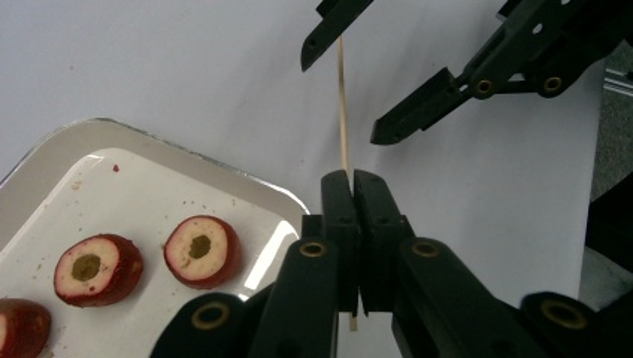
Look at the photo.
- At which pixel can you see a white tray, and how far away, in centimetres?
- x=47, y=158, 16.1 cm
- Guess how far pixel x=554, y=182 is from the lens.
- 16.7 cm.
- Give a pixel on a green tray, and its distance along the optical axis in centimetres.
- Green tray not visible.
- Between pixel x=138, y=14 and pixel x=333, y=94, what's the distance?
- 15.1 cm.
